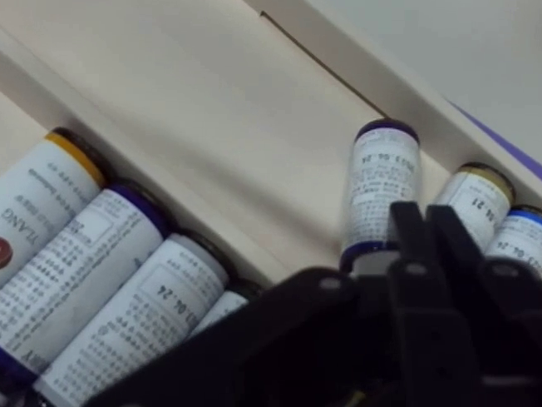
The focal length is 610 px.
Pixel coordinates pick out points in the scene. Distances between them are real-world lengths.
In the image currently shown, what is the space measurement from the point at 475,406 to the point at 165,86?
0.17 meters

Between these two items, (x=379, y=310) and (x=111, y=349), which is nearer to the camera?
(x=379, y=310)

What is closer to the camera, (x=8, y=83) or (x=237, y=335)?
(x=237, y=335)

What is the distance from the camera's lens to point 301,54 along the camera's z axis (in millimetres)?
236

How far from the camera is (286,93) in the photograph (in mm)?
230

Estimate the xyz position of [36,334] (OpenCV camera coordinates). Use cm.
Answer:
(-6.1, 3.4, 16.7)

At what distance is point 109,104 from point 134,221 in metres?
0.05

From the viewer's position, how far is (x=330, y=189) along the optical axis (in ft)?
0.73

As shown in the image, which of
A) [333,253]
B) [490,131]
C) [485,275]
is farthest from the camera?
[490,131]

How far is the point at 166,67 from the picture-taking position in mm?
222

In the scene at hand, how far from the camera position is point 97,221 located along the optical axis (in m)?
0.18

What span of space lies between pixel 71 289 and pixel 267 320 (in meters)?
0.08

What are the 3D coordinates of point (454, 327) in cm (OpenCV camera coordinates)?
(3.0, 2.0, 9.9)

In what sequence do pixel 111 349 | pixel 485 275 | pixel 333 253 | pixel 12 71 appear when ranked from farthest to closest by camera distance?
pixel 333 253, pixel 12 71, pixel 111 349, pixel 485 275

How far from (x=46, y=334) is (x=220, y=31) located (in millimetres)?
125

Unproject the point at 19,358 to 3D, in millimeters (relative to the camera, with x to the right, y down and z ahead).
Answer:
(-65, 40, 165)

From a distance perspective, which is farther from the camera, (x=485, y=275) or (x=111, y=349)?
(x=111, y=349)

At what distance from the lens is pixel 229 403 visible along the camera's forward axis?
3.67 inches

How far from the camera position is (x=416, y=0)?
0.27m

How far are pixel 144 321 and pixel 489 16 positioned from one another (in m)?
0.21

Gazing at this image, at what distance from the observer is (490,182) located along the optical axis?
0.695ft

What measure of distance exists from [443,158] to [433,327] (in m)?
0.14

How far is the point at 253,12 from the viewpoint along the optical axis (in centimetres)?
23.7
